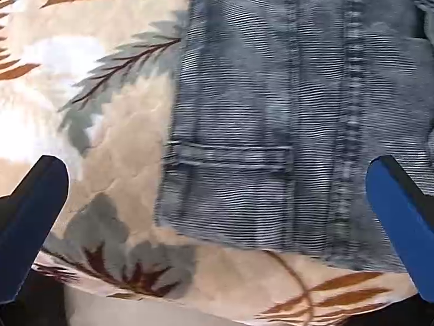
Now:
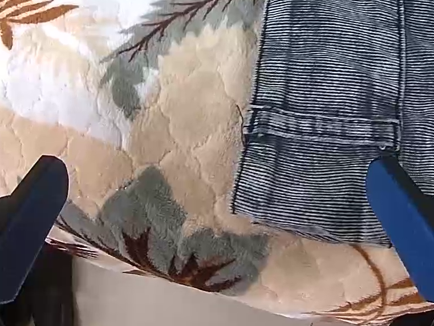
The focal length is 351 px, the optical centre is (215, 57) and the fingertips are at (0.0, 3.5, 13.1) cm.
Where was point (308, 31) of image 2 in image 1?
[213, 77]
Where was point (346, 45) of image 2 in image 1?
[244, 87]
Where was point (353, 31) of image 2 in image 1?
[250, 74]
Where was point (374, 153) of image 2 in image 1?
[267, 175]
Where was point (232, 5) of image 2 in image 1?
[161, 57]
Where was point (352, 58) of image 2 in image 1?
[249, 97]
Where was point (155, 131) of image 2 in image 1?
[103, 164]
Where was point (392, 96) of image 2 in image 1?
[284, 127]
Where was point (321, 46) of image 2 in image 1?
[224, 89]
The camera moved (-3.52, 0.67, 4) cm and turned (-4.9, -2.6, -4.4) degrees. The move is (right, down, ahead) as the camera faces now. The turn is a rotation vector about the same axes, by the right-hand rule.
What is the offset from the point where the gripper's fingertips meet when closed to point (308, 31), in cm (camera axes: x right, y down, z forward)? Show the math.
Match in image 1: (213, 77)
Lens distortion: small
Corrected for the turn = (213, 77) rotated by (4.9, 2.6, 4.4) degrees = (229, 47)
Shift in x = 229 - 308 = -79 px
Pixels from centre = 229 - 215 = 14 px
Depth = (focal length * move right - pixels from centre * move ahead) / shift = (351 * (-3.52) - 14 * 4) / (-79) = (-1235.52 - 56) / (-79) = -1291.52 / (-79) = 16.3 cm
Right of the camera = (x - centre x) * depth / focal length = (308 - 215) * 16.3 / 351 = 4.3 cm
Down from the camera = (y - centre y) * depth / focal length = (31 - 57) * 16.3 / 351 = -1.2 cm
From the fingertips = (right, down, depth) - fingertips = (4.3, -1.2, 16.3) - (0.0, 3.5, 13.1) = (4.3, -4.7, 3.2) cm
If I closed now, would that point be between the fingertips? no
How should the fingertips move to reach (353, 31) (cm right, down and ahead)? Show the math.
Match in image 1: (250, 74)
Lens distortion: too large to triangulate
Depth by eye ~ 15.0 cm
Right of the camera ~ 6.3 cm
Down from the camera ~ -1.2 cm
From the fingertips = (right, down, depth) - fingertips = (6.3, -1.2, 15.0) - (0.0, 3.5, 13.1) = (6.3, -4.7, 1.9) cm
If I closed now, would that point be between the fingertips? no
